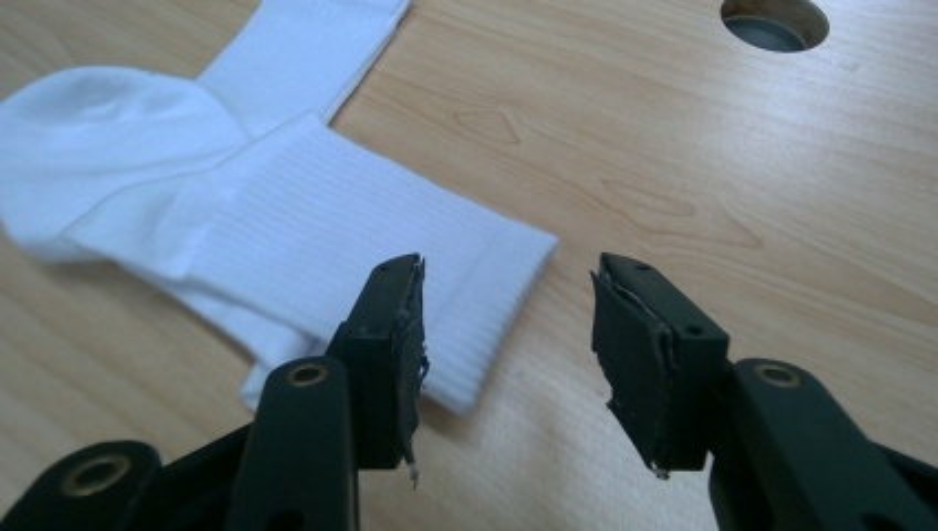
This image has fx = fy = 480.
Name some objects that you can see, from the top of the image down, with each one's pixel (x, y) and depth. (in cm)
- white sock: [290, 58], 22.6 cm
- white sock: [290, 228], 16.9 cm

